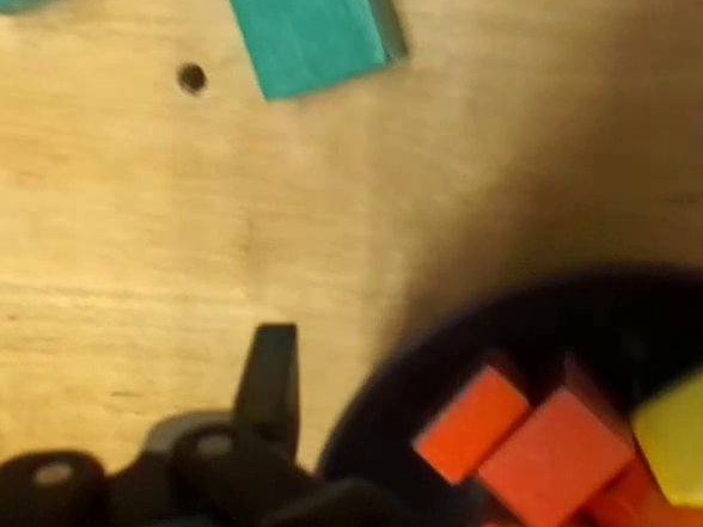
### What's the 3D distance the surface at (359, 167) to the surface at (536, 451)? Reply in plain English.
I'd say 100 mm.

### Depth estimate for the surface at (359, 167), please. Reply in plain English.
Roughly 271 mm from the viewpoint.

### What is the depth value of the surface at (225, 471)? Reply in plain English.
108 mm, roughly.

